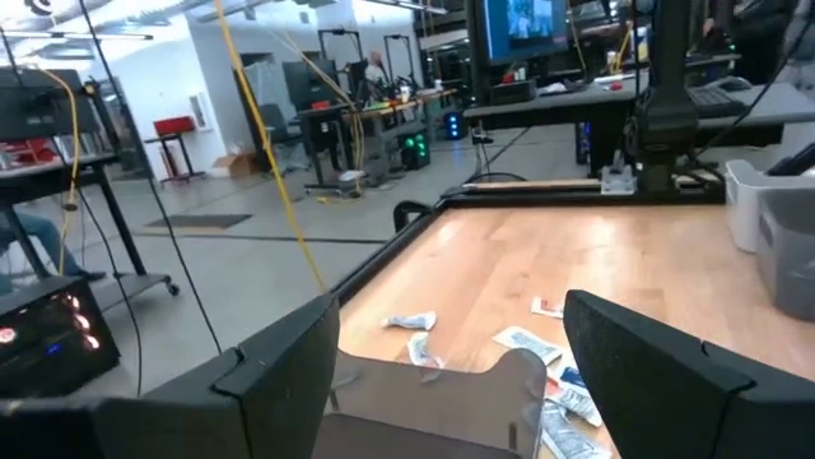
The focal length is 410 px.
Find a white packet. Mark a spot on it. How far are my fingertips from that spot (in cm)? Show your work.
Where the fingertips would meet: pixel (449, 306), depth ≈ 11.0 cm
White packet: pixel (516, 338), depth ≈ 39.2 cm
Forward = object depth - fingertip depth = 39.2 - 11.0 = 28.2 cm
Right of the fingertips ≈ 9.0 cm
Down from the fingertips ≈ 8.0 cm
Total distance = sqrt(forward^2 + right^2 + down^2) = sqrt(28.2^2 + 9.0^2 + 8.0^2) = 30.7 cm
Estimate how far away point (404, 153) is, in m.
4.943
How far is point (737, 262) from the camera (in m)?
0.457
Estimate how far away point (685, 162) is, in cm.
68.7
